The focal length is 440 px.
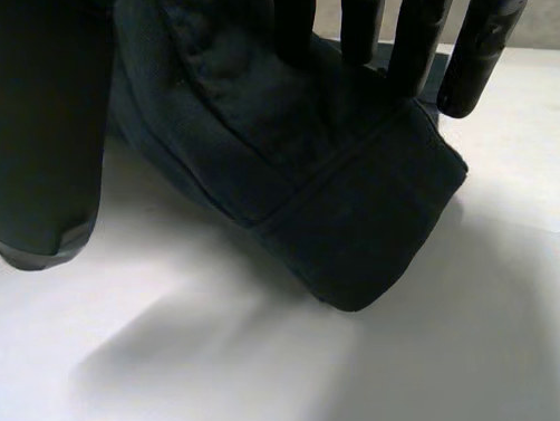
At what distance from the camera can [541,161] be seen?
24.6 cm

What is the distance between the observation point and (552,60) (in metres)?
0.51

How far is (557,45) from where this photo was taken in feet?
1.93

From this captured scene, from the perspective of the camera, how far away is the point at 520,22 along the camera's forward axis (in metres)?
0.60
